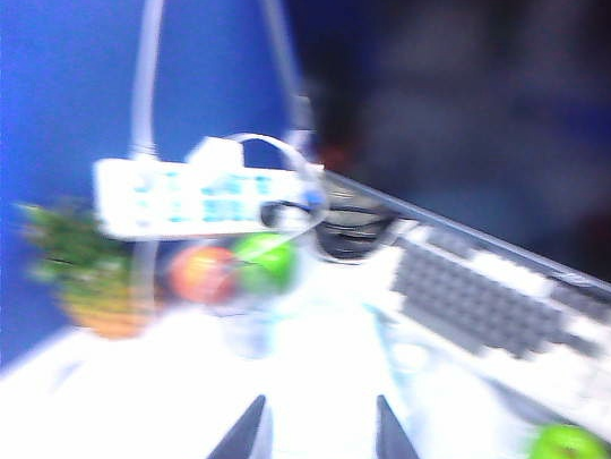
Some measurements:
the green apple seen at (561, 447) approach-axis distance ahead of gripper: 0.210 m.
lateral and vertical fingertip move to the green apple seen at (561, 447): 0.172 m to the right / 0.338 m down.
